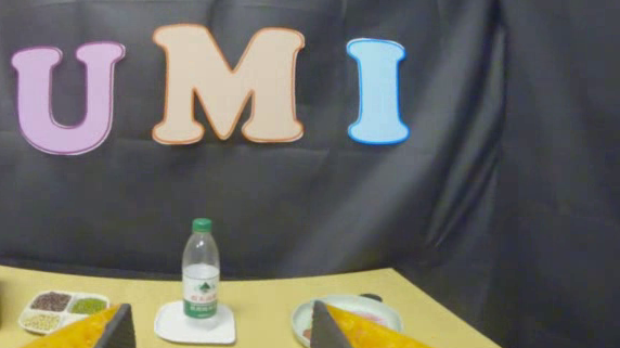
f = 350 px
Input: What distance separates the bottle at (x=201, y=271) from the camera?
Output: 52.0 centimetres.
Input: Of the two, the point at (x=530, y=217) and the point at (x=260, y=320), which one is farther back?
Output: The point at (x=530, y=217).
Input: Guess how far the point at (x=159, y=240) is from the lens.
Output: 77.6 centimetres.
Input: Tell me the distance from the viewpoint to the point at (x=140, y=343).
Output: 46.8 centimetres.
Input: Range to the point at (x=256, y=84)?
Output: 79.4 centimetres.
